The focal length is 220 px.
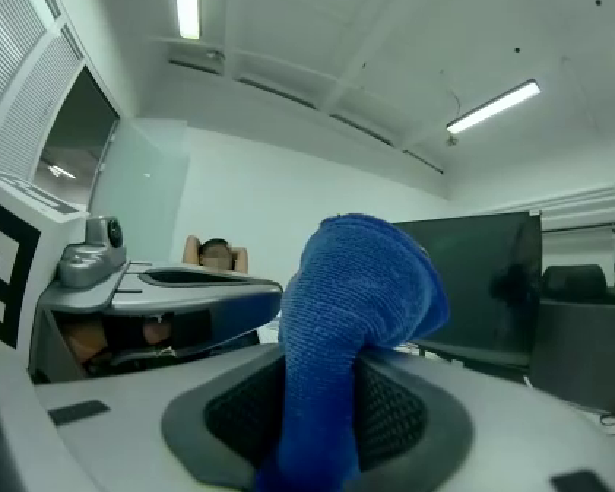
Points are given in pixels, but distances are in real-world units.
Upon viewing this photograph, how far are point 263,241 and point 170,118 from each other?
1.90 metres

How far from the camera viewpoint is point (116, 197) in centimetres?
180.3

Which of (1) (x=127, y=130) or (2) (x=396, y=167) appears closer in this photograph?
(1) (x=127, y=130)

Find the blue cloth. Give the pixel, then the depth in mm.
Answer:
(344,345), 85 mm

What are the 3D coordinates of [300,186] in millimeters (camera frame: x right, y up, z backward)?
(-92, 731, -2628)

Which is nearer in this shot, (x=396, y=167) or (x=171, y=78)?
(x=171, y=78)

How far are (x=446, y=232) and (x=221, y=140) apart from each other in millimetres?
2618

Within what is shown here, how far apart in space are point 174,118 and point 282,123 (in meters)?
1.37

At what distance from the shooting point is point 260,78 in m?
2.59

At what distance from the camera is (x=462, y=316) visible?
46.3 centimetres

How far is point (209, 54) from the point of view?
4.982ft

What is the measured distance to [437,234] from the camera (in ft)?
1.75

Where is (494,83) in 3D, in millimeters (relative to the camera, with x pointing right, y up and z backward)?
(2185, 1895, -1696)

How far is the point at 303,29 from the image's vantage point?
5.745 feet

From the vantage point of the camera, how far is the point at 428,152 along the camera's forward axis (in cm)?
344.6

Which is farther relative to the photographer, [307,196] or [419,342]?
[307,196]

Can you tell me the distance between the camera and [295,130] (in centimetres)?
271.2

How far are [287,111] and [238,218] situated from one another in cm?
164.6
